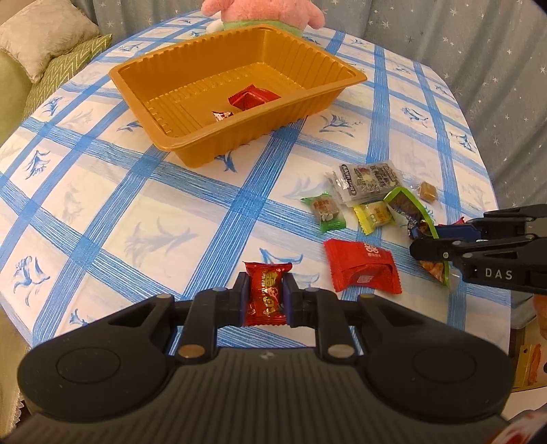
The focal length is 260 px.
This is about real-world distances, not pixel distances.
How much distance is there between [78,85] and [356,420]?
55.9 centimetres

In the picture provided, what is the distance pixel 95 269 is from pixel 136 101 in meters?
0.16

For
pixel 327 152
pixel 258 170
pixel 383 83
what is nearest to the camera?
pixel 258 170

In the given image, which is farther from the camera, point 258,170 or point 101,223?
point 258,170

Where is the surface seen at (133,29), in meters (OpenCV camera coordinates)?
(-0.584, -0.819, 0.775)

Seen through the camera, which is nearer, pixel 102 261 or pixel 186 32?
pixel 102 261

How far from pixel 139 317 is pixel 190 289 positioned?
11.2cm

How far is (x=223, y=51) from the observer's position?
32.8 centimetres

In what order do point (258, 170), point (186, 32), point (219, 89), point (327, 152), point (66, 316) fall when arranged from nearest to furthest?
point (66, 316) → point (258, 170) → point (327, 152) → point (219, 89) → point (186, 32)

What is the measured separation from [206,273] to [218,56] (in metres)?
0.32

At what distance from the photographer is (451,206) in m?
0.26

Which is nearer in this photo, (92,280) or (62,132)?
(92,280)

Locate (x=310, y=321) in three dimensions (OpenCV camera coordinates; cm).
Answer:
(1.7, 4.2, 9.4)

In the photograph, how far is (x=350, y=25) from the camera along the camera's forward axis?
1.776 ft

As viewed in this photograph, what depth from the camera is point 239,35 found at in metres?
0.33

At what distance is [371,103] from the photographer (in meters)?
0.35

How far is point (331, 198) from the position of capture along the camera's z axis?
233 millimetres

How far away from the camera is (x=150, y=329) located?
67 millimetres

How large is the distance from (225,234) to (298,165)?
0.11 m

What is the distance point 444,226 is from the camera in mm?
195

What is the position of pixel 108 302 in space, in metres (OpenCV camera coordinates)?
(-0.130, 0.071, 0.170)

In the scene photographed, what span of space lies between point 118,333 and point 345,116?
1.164 feet

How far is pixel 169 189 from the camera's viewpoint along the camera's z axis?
234mm
